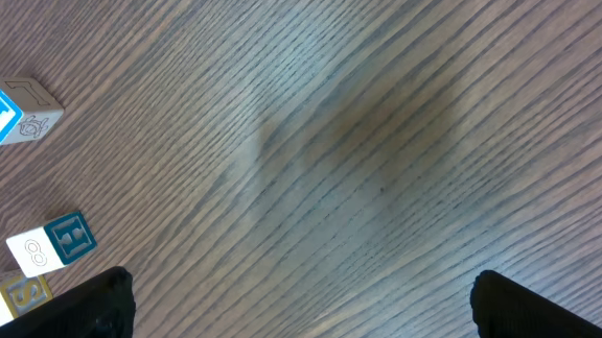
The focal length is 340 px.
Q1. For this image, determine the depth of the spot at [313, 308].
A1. 0.240m

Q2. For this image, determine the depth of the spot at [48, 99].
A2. 0.228m

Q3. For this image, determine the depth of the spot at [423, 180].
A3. 0.208m

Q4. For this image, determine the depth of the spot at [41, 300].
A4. 0.262m

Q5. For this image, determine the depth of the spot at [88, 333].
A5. 0.077m

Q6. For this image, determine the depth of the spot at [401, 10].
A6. 0.188m

